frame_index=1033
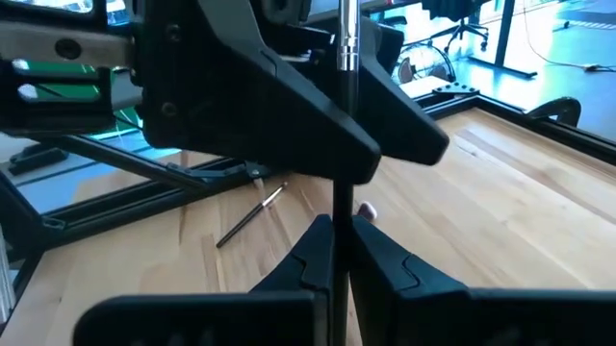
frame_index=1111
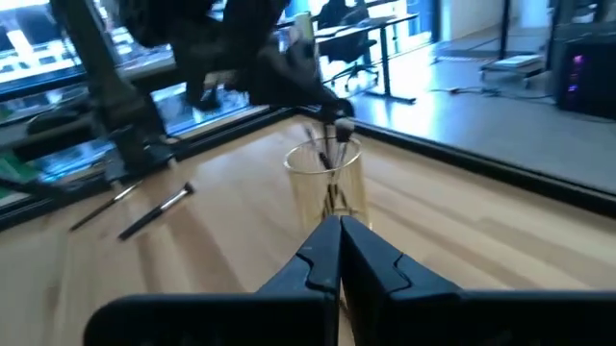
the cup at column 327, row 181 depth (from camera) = 12 inches
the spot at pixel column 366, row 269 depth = 3 inches
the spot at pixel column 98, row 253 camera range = 16 inches
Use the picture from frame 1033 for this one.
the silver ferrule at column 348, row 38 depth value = 3 inches
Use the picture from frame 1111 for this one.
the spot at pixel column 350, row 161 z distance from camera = 12 inches
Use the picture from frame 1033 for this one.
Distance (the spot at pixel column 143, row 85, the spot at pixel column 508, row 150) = 19 inches
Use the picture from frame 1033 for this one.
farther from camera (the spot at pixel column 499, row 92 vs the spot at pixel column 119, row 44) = the spot at pixel column 499, row 92
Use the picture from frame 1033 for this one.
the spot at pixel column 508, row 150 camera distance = 18 inches
